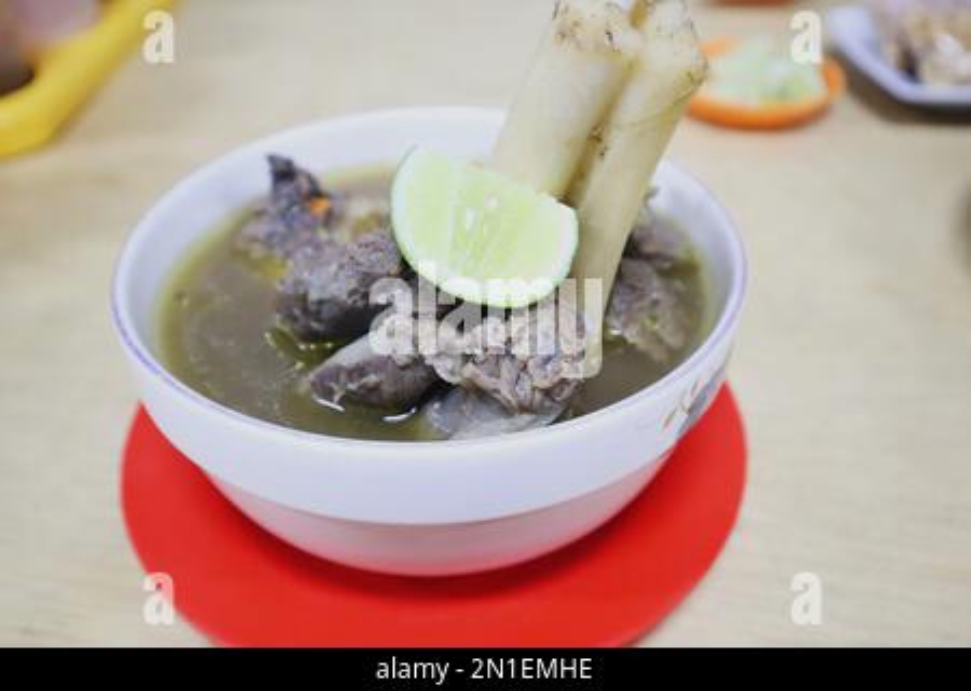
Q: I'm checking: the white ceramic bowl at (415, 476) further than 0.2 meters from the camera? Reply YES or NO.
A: YES
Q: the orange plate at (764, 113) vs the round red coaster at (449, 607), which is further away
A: the orange plate
